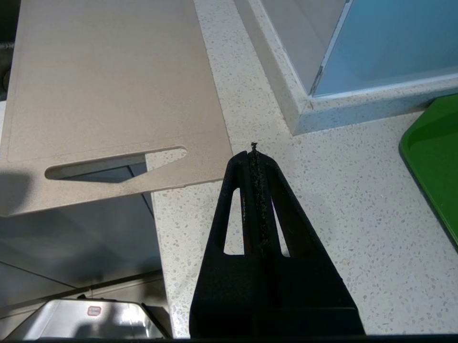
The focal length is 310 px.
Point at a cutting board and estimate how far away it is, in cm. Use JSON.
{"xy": [107, 85], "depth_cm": 39.7}
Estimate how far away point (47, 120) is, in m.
0.371
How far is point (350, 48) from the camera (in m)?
0.288
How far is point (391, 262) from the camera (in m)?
0.305
